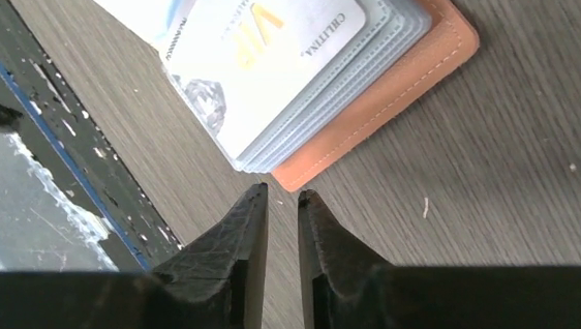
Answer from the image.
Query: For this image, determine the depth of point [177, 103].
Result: about 21.1 centimeters
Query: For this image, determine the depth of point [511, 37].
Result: about 11.6 centimeters
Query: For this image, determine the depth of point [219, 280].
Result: about 7.4 centimeters
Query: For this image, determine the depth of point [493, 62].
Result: about 12.2 centimeters
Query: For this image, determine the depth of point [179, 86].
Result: about 17.8 centimeters
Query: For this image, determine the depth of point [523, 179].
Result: about 13.6 centimeters
